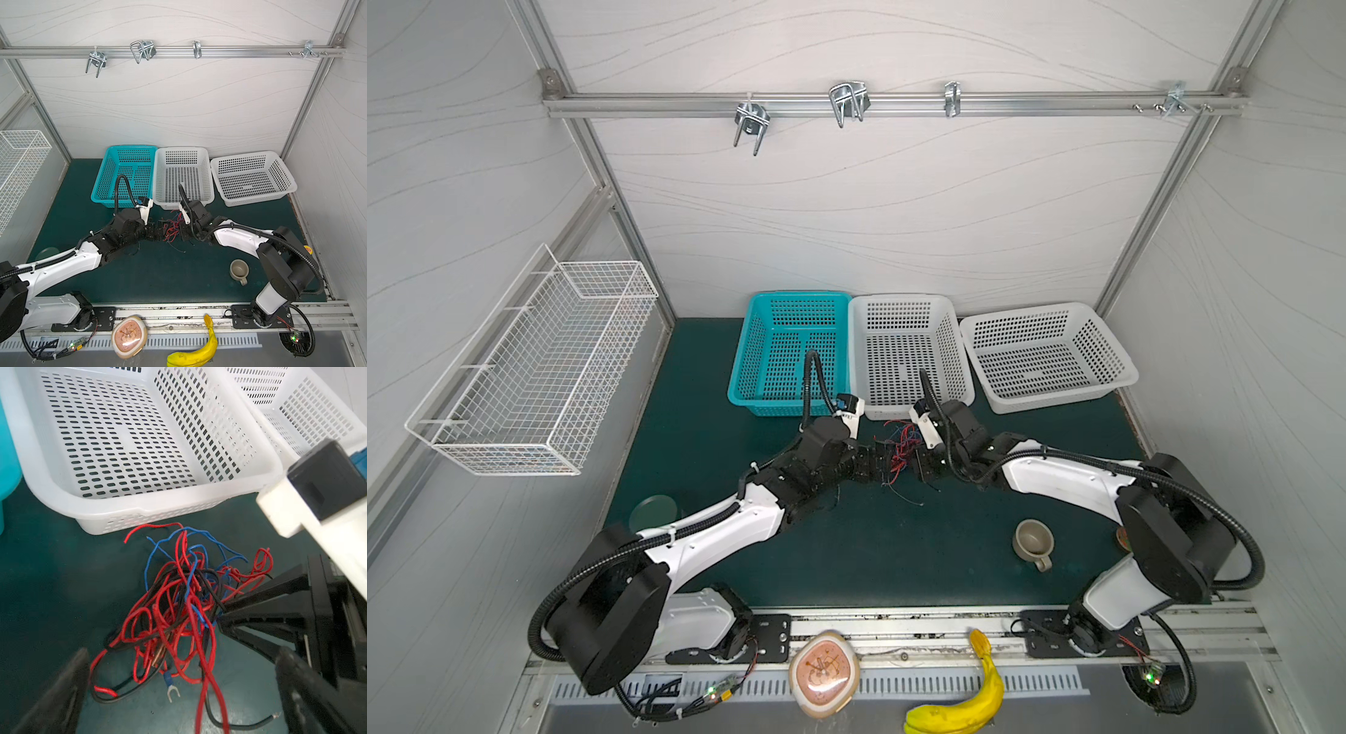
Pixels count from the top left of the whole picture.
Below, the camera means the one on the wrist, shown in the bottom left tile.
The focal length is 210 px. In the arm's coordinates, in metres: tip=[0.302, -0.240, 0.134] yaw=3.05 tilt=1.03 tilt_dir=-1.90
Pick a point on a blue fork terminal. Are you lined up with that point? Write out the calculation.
Blue fork terminal: pixel (169, 684)
Spot straight below the gripper: (131, 665)
Gap right in the image ≈ 0.039 m
Gap up in the image ≈ -0.016 m
Image right, in the arm's axes = (cos(yaw), sin(yaw)) = (cos(3.05), sin(3.05)) = (-0.996, 0.091)
Image up, in the arm's axes = (-sin(yaw), cos(yaw)) = (-0.091, -0.996)
Move = gap right × image right + gap up × image up = 0.039 × (-0.996, 0.091) + (-0.016) × (-0.091, -0.996) = (-0.037, 0.019) m
New position = tip + move = (0.302, -0.240) + (-0.037, 0.019) = (0.265, -0.221) m
Distance to move = √((-0.037)² + 0.019²) = 0.042 m
Lined up (within 0.02 m)? 0.042 ≥ 0.02, so no
